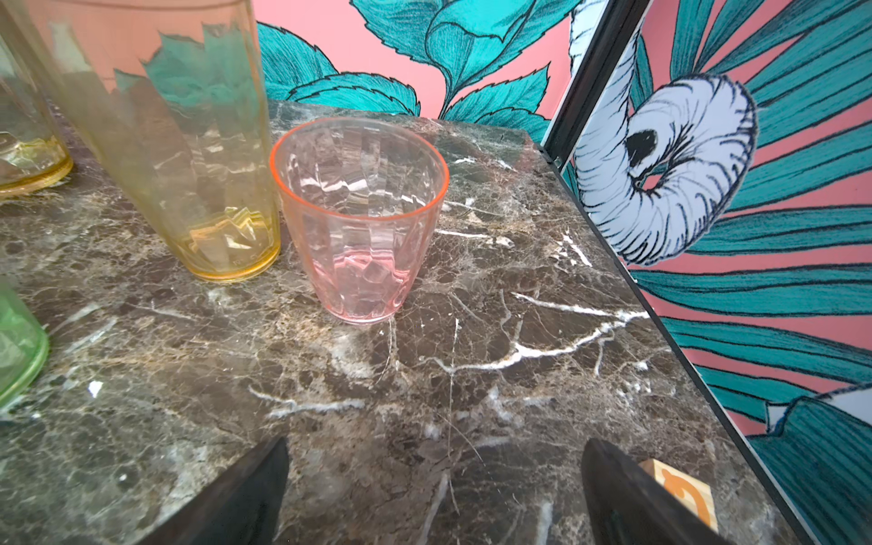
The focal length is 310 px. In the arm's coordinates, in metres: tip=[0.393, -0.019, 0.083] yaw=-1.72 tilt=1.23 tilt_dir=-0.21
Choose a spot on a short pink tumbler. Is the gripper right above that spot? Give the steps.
Short pink tumbler: at (358, 222)
Spot straight below the gripper: (408, 503)
Gap right in the image ≈ -0.035 m
Gap up in the image ≈ 0.075 m
Image right, in the arm's axes = (cos(yaw), sin(yaw)) = (cos(-1.72), sin(-1.72)) = (-0.149, -0.989)
Image up, in the arm's axes = (-sin(yaw), cos(yaw)) = (0.989, -0.149)
Move = gap right × image right + gap up × image up = -0.035 × (-0.149, -0.989) + 0.075 × (0.989, -0.149) = (0.079, 0.023) m
Goal = tip + move = (0.393, -0.019) + (0.079, 0.023) = (0.472, 0.004) m
Distance to move = √(0.079² + 0.023²) = 0.082 m
Lined up (within 0.02 m)? 0.082 ≥ 0.02, so no
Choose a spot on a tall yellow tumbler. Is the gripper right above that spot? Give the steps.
Tall yellow tumbler: at (190, 155)
Spot straight below the gripper: (408, 503)
Gap right in the image ≈ -0.113 m
Gap up in the image ≈ 0.101 m
Image right, in the arm's axes = (cos(yaw), sin(yaw)) = (cos(-1.72), sin(-1.72)) = (-0.149, -0.989)
Image up, in the arm's axes = (-sin(yaw), cos(yaw)) = (0.989, -0.149)
Move = gap right × image right + gap up × image up = -0.113 × (-0.149, -0.989) + 0.101 × (0.989, -0.149) = (0.117, 0.097) m
Goal = tip + move = (0.393, -0.019) + (0.117, 0.097) = (0.510, 0.078) m
Distance to move = √(0.117² + 0.097²) = 0.152 m
Lined up (within 0.02 m)? 0.152 ≥ 0.02, so no
